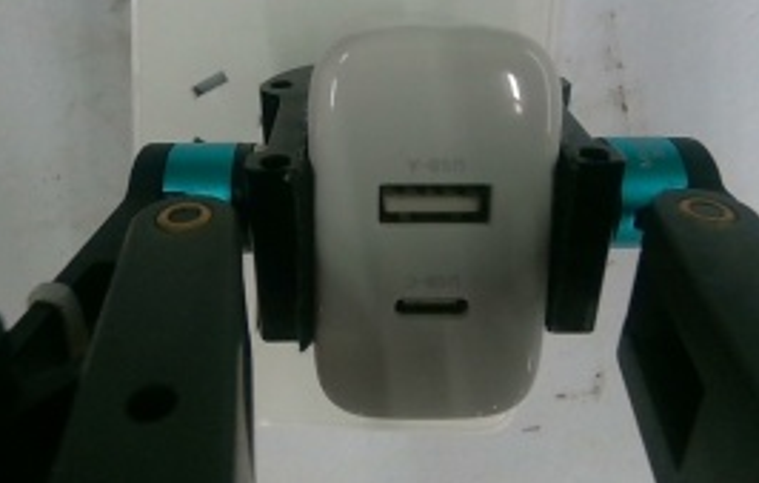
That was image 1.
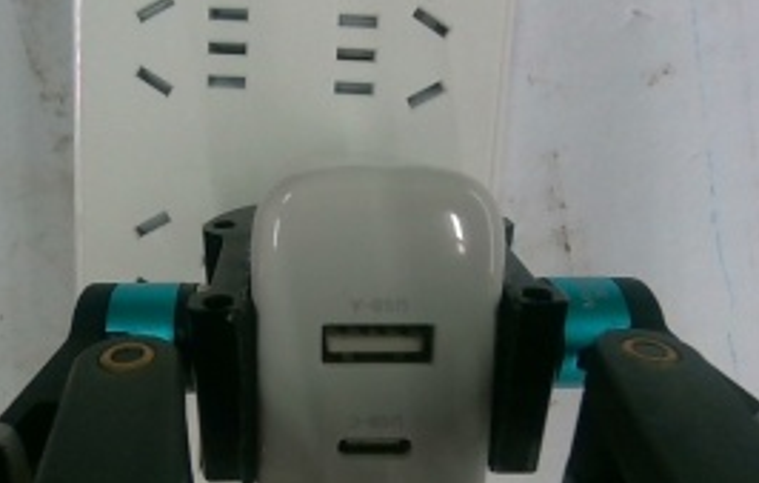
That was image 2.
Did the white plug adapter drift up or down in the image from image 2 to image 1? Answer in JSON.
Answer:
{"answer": "up"}
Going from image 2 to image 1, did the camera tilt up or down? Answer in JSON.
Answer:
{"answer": "down"}
